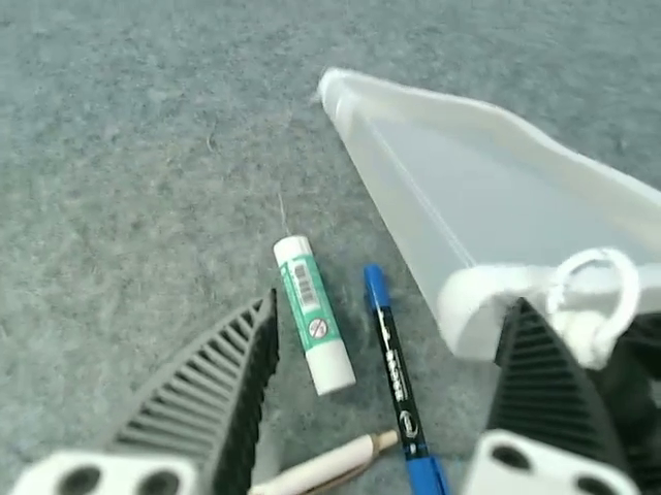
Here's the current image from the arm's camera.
Along the camera's viewing axis, the surface at (x=355, y=307) is 10 inches out.
In this image, the depth of the surface at (x=232, y=89) is roughly 12 inches.
The range from the camera to the surface at (x=164, y=324) is 9 inches.
Between the surface at (x=301, y=106) and the surface at (x=146, y=301), the one more in the foreground is the surface at (x=146, y=301).
Depth comparison of the surface at (x=414, y=57) and the surface at (x=146, y=134): the farther is the surface at (x=414, y=57).
